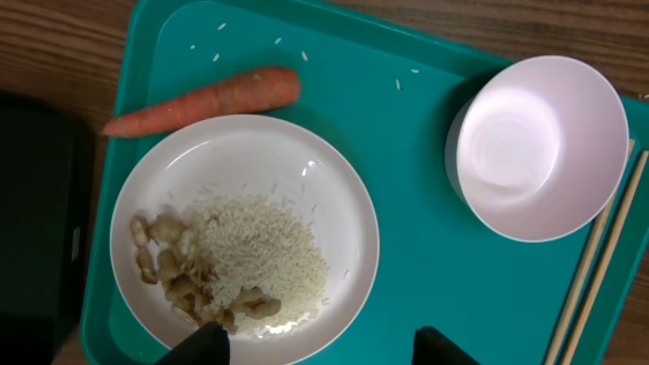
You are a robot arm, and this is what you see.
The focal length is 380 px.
If a hand at the photo's centre retreats from the white bowl at pixel (537, 146), does it go right or left?
Left
Going by the picture, should the white bowl at pixel (537, 146) be shifted left or right to make it more off-centre?
Right
